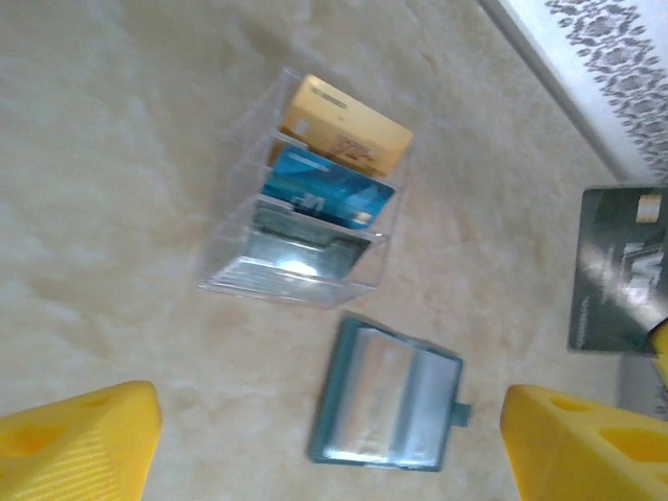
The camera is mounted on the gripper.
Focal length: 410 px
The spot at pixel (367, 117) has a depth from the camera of twenty-four centimetres.
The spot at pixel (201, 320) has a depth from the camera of twenty-four centimetres.
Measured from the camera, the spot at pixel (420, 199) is thirty-seven centimetres away.
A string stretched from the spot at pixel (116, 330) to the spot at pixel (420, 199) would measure twenty-six centimetres.
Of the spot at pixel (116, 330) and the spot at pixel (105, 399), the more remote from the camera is the spot at pixel (116, 330).
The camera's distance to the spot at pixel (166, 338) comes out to twenty-three centimetres.
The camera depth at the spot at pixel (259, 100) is twenty-seven centimetres.
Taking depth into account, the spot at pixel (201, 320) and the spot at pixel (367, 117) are fifteen centimetres apart.
